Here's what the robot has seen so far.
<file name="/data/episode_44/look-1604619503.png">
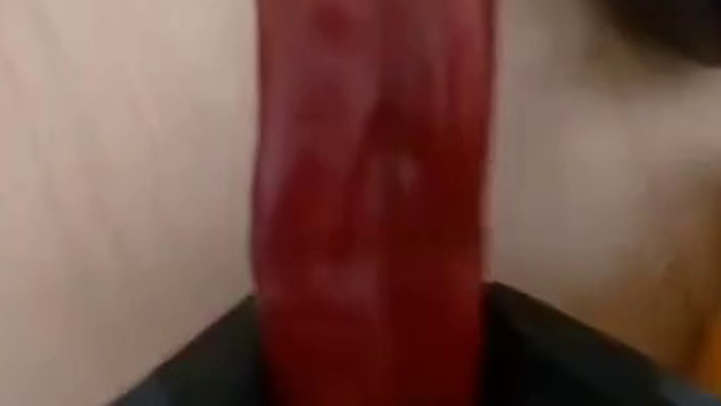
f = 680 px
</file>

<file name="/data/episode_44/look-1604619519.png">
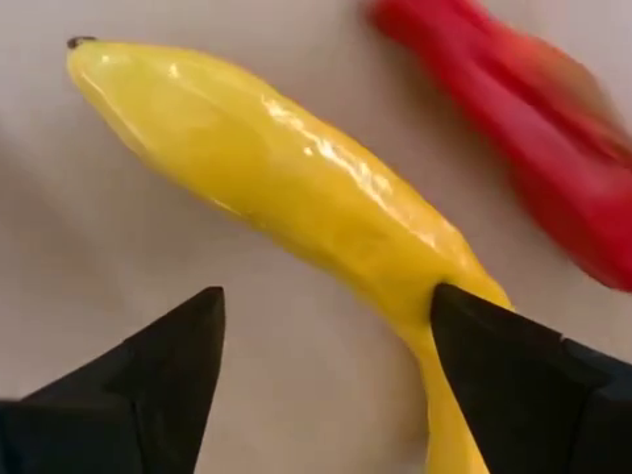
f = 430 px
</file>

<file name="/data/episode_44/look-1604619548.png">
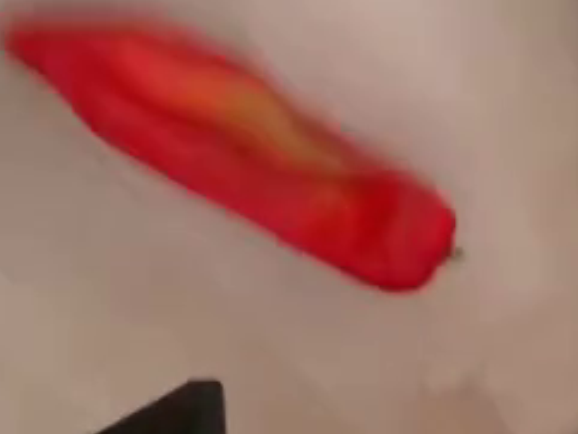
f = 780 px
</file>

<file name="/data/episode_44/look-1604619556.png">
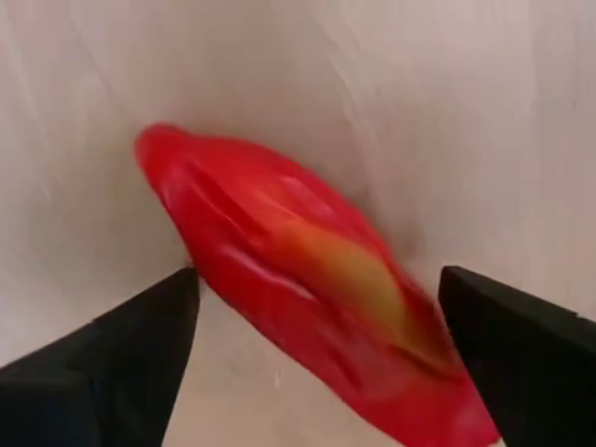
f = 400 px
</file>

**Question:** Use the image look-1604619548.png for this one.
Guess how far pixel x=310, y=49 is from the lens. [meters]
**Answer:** 0.218 metres, roughly.

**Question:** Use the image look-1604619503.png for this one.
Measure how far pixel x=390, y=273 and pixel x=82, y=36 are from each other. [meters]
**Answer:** Best guess: 0.060 metres.

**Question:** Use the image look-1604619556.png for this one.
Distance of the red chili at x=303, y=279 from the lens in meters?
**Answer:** I'd say 0.093 metres.

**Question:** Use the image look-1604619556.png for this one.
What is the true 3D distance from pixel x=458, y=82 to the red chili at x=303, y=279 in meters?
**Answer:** roughly 0.059 metres

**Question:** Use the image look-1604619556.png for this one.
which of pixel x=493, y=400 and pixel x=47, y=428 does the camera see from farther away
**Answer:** Looks like pixel x=493, y=400.

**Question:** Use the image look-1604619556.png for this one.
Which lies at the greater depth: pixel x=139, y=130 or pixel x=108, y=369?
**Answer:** Pixel x=139, y=130, it's more distant.

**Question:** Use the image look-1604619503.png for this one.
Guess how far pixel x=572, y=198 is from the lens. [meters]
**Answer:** Its depth is about 0.104 metres.

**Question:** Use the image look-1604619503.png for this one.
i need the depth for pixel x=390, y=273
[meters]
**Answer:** 0.080 metres or so.

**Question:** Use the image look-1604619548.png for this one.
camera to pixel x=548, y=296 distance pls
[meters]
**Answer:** Its depth is about 0.287 metres.

